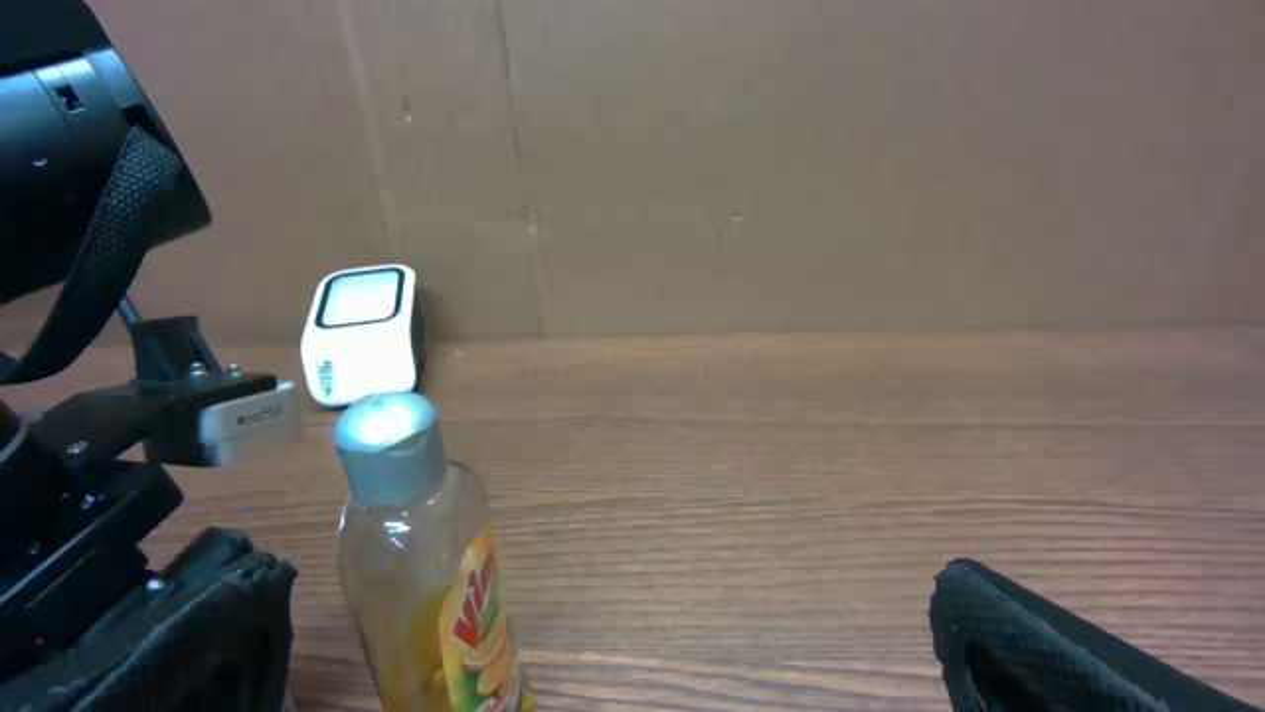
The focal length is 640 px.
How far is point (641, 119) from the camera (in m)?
0.560
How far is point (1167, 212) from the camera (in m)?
0.540
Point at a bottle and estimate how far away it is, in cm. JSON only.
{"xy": [420, 572], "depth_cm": 20.2}
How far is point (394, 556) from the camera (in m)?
0.200
